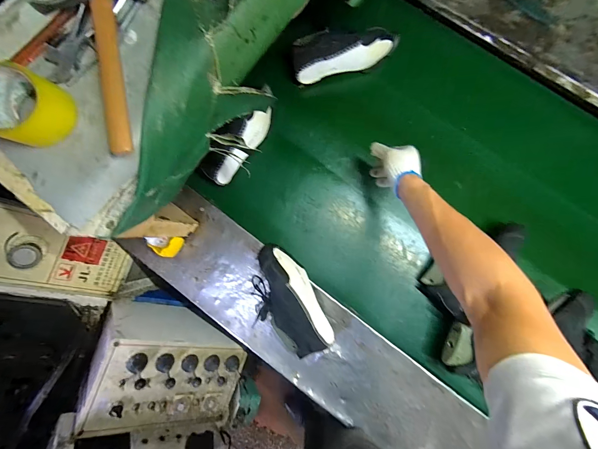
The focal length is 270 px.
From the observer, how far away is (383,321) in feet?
2.341

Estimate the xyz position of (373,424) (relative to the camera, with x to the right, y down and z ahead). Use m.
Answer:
(0.177, 0.472, 0.657)

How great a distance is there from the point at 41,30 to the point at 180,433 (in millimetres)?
883

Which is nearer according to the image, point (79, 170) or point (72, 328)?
point (79, 170)

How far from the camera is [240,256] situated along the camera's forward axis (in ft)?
2.297

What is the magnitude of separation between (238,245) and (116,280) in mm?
395

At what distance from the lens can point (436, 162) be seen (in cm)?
72.7

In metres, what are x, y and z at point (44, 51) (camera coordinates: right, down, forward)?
(-0.349, -0.238, 0.380)

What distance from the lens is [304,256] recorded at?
0.739m

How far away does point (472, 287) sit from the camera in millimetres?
351

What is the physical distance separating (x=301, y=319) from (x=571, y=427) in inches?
18.52

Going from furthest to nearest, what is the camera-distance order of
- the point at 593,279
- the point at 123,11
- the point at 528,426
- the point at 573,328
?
the point at 593,279, the point at 573,328, the point at 123,11, the point at 528,426

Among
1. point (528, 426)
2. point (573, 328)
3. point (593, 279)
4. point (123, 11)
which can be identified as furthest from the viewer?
point (593, 279)

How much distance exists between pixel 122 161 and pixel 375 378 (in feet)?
2.266

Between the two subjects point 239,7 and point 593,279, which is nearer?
point 239,7

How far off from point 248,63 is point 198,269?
0.498 metres

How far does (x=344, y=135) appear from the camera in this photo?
0.779m

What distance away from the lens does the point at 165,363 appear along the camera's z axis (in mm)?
679

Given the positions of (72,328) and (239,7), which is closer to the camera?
(239,7)

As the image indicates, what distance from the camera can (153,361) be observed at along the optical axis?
0.663 metres

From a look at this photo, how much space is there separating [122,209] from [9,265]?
48.2 cm

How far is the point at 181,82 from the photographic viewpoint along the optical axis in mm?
369

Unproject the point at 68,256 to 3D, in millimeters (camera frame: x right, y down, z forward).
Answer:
(-596, 82, 729)
